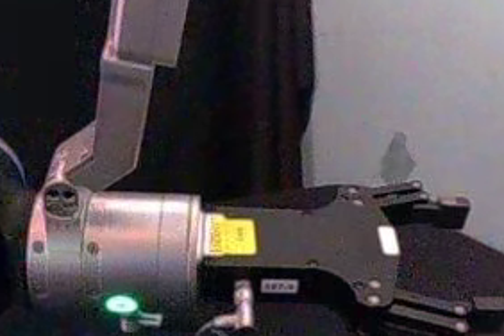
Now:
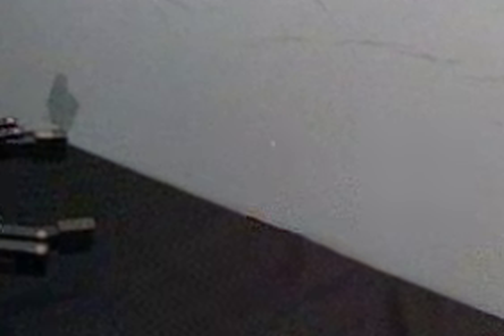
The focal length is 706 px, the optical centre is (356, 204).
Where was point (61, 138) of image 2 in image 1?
[463, 207]
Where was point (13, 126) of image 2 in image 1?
[419, 190]
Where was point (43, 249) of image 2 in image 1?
[463, 326]
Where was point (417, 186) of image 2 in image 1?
out of view
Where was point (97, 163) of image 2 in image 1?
hidden
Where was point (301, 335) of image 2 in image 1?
out of view
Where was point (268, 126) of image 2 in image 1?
out of view
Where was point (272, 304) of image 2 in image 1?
out of view
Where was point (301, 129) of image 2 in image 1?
out of view
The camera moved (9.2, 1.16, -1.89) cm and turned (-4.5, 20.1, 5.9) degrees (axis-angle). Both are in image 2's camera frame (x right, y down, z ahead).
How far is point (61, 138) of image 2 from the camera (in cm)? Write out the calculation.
Match in image 1: (463, 207)
Lens distortion: small
With the camera's turn undone = (463, 207) rotated by (4.5, -20.1, -5.9) degrees = (210, 153)
Parallax in x = 210 - 61 = 149 px
Pixels from centre = 210 - 356 = -146 px
Depth = (focal length * move right - pixels from centre * move ahead) / parallax = (706 * 9.2 - (-146) * (-1.89)) / 149 = (6495.2 - 275.94) / 149 = 6219.26 / 149 = 41.7 cm
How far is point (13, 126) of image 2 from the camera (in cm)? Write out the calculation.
Match in image 1: (419, 190)
Lens distortion: small
With the camera's turn undone = (419, 190) rotated by (4.5, -20.1, -5.9) degrees = (162, 139)
Parallax in x = 162 - 13 = 149 px
Pixels from centre = 162 - 356 = -194 px
Depth = (focal length * move right - pixels from centre * move ahead) / parallax = (706 * 9.2 - (-194) * (-1.89)) / 149 = (6495.2 - 366.66) / 149 = 6128.54 / 149 = 41.1 cm
